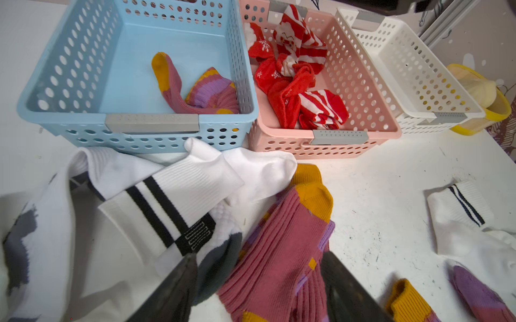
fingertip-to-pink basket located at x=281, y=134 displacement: 2.7 cm right, then 1.9 cm up, then 12.6 cm forward.
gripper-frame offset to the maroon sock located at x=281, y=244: 2.8 cm right, then 8.8 cm down, then 7.9 cm forward.
